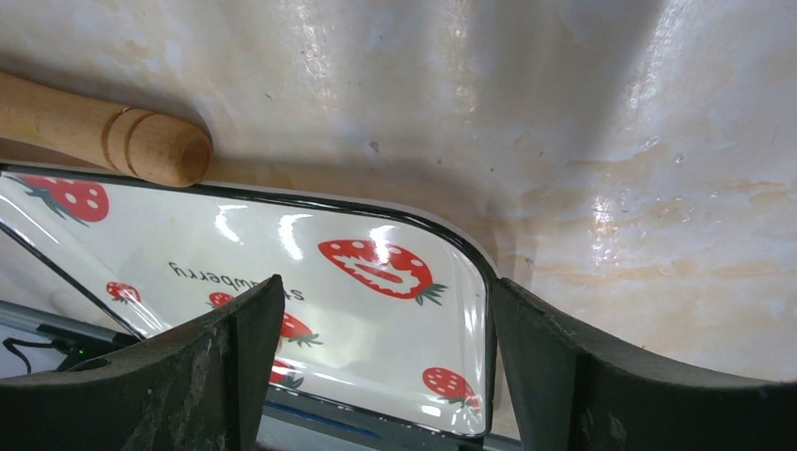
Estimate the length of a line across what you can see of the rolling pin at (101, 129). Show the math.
Actual size ≈ 2.6 cm
Opposite edges: (93, 163), (108, 103)
Size in pixels = √((108 - 93)² + (163 - 103)²) = 62 px
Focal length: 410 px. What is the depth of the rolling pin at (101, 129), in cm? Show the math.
Depth = focal length × actual size / size in pixels = 410 × 2.6 / 62 = 17.2 cm
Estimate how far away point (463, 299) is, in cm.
21.1
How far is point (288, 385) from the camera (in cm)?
42.3
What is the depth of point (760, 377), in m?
0.191
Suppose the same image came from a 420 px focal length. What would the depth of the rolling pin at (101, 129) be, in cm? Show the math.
Depth = focal length × actual size / size in pixels = 420 × 2.6 / 62 = 17.6 cm
